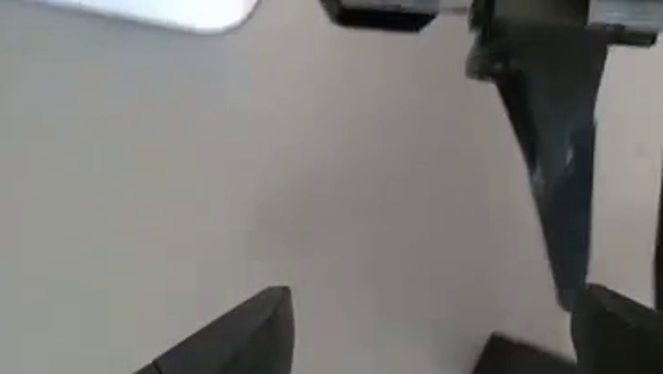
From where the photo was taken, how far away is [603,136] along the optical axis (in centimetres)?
29.3

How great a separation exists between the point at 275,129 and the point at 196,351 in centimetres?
23.1

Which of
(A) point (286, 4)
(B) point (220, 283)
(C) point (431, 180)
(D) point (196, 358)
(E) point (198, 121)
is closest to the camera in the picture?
(D) point (196, 358)

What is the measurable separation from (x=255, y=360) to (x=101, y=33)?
32.0 cm

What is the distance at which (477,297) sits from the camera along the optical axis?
0.239 m

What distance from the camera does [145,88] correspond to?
326 millimetres

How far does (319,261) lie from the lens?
25.4cm

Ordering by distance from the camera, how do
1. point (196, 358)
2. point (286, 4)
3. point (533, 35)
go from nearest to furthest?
point (196, 358), point (533, 35), point (286, 4)

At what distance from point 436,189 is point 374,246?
0.043 metres

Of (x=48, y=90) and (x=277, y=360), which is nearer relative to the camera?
(x=277, y=360)

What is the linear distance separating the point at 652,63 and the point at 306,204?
21.6cm

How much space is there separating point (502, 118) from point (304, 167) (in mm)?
105

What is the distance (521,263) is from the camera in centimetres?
24.9

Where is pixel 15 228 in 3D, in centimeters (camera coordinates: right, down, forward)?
(-13.7, 1.8, 27.1)

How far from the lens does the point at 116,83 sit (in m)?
0.330

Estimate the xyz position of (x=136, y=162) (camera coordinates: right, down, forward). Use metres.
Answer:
(-0.092, -0.011, 0.294)

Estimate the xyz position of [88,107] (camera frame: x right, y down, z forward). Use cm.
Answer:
(-12.4, -4.1, 31.9)

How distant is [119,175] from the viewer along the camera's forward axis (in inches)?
11.38

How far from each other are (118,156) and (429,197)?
0.150 meters

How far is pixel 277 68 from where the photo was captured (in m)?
0.334

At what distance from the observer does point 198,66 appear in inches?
13.26

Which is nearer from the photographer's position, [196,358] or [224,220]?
[196,358]

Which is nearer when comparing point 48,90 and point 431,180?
point 431,180
